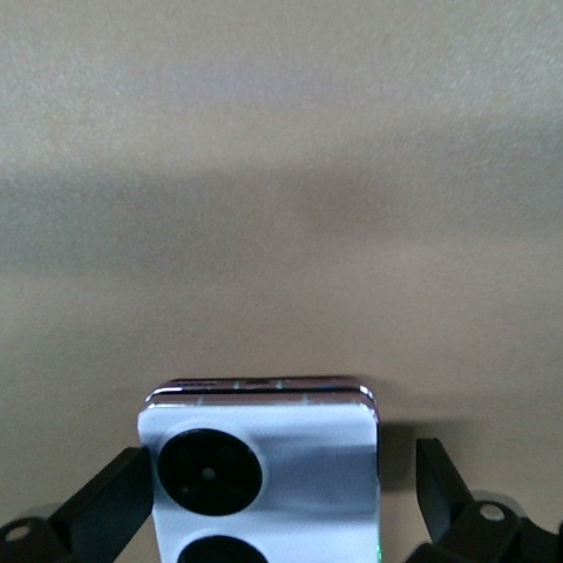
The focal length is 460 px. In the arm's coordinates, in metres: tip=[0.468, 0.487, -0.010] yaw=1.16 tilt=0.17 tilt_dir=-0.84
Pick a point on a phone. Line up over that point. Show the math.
Phone: at (260, 470)
Where the gripper would land: (283, 448)
Error right in the picture ≈ -0.003 m
Error up in the picture ≈ 0.011 m, ignoring height (the point only appears below the landing spot because of the viewpoint)
Picture right, in the arm's axes = (cos(yaw), sin(yaw)) = (cos(1.16), sin(1.16)) = (0.399, 0.917)
Picture up, in the arm's axes = (-sin(yaw), cos(yaw)) = (-0.917, 0.399)
Move = error right × picture right + error up × picture up = -0.003 × (0.399, 0.917) + 0.011 × (-0.917, 0.399) = (-0.011, 0.002) m
New position = tip + move = (0.468, 0.487) + (-0.011, 0.002) = (0.457, 0.489) m
Distance to move = √((-0.011)² + 0.002²) = 0.011 m
Lined up to begin with (within 0.02 m)? 0.011 < 0.02, so yes
